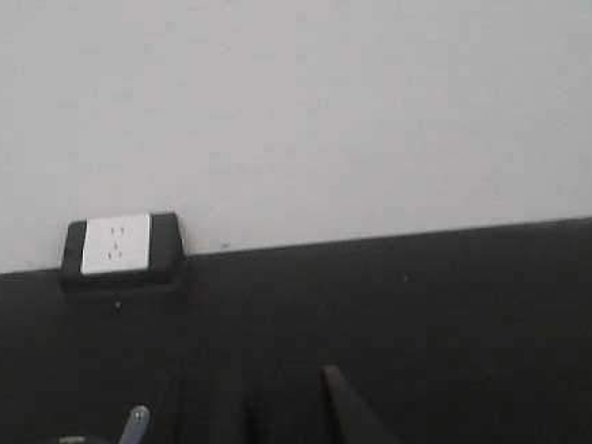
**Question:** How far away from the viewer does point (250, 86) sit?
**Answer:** ~84.1 centimeters

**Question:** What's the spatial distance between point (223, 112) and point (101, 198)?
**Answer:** ~20.6 centimeters

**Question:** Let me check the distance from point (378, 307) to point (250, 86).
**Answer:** ~31.9 centimeters

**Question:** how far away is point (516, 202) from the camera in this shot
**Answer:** ~91.2 centimeters

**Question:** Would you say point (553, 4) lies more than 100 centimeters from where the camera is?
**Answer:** no

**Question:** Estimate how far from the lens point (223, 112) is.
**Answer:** ~85.2 centimeters

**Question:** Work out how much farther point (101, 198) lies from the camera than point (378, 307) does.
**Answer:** ~15.1 centimeters

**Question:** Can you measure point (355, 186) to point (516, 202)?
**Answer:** ~21.4 centimeters

